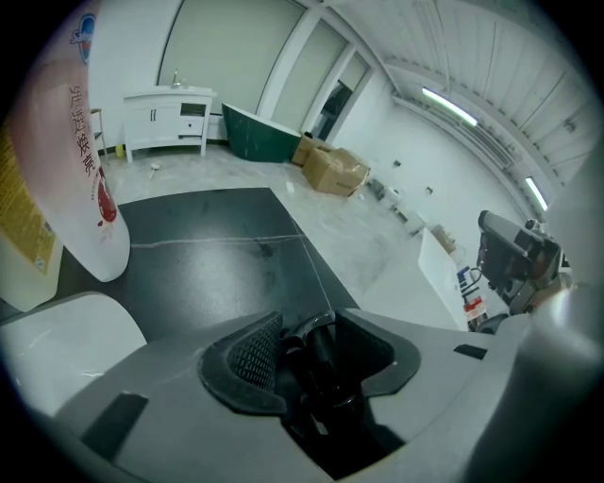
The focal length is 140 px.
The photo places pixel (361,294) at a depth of 1.22 metres.
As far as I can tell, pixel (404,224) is 3.34 metres from the camera.
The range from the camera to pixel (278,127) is 1.79 metres.
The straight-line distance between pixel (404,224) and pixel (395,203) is 0.59 metres.
